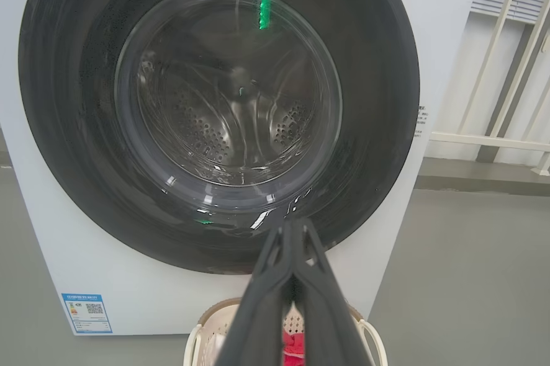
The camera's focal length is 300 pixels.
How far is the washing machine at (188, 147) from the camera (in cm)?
41.4
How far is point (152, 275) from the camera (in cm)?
50.2
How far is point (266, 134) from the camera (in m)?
0.45
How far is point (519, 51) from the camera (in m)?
1.33
